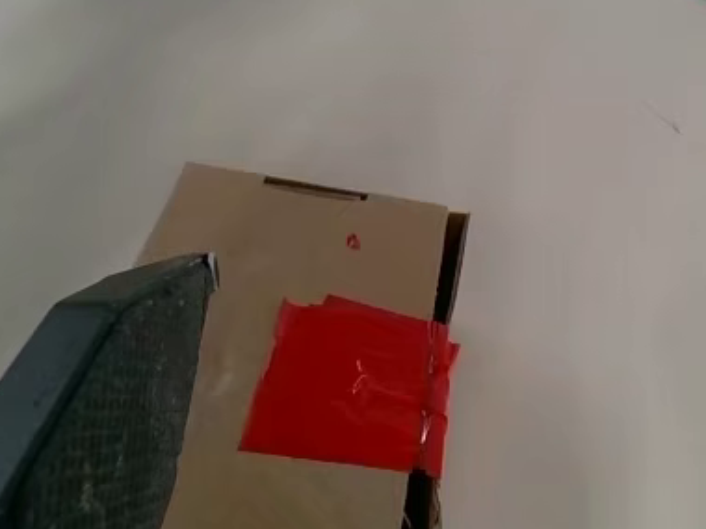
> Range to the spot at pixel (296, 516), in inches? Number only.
7.0
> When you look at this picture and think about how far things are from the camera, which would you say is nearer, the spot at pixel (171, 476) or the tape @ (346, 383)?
spot at pixel (171, 476)
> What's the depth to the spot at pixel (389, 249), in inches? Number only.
9.1
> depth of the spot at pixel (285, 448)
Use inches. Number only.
7.4
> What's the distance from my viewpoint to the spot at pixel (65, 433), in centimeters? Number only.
6.5
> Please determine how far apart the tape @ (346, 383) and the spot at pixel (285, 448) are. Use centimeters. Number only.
2.3
